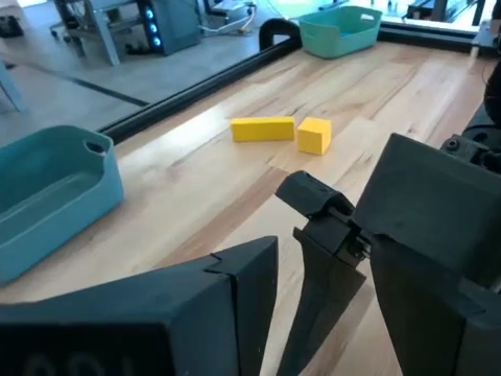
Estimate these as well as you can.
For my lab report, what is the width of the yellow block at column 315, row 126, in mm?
Around 37 millimeters, I'd say.
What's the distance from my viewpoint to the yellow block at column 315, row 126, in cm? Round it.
38 centimeters from the camera.
